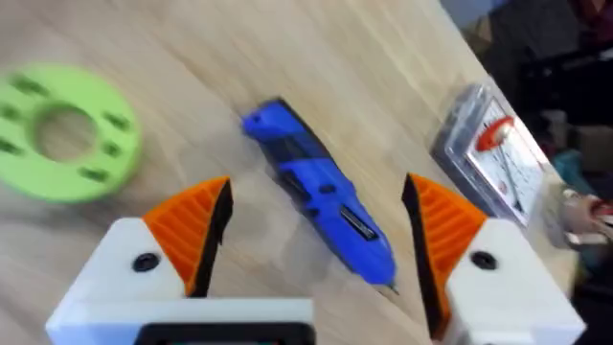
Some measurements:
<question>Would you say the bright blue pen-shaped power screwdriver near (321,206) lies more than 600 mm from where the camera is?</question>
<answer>nope</answer>
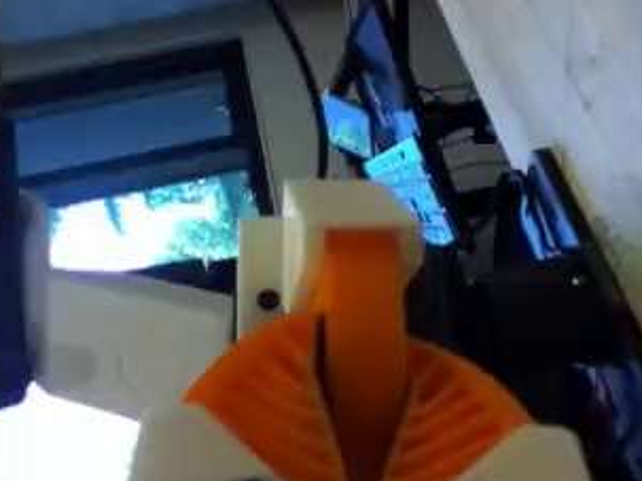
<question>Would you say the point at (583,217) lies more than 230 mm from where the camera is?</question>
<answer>yep</answer>
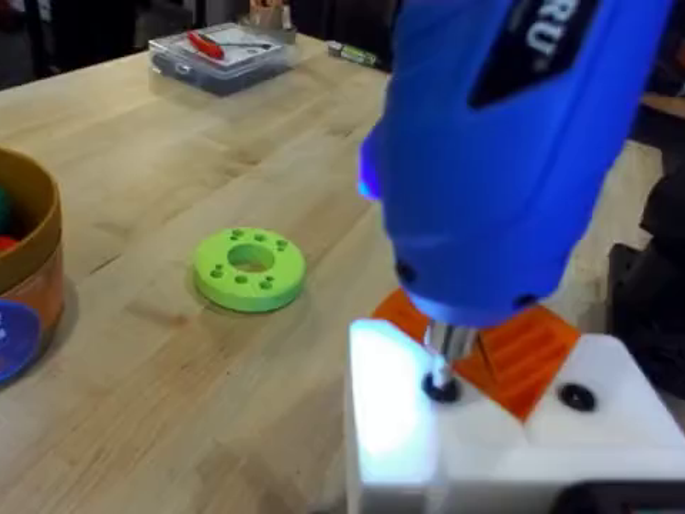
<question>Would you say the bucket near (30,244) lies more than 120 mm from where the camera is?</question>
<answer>yep</answer>
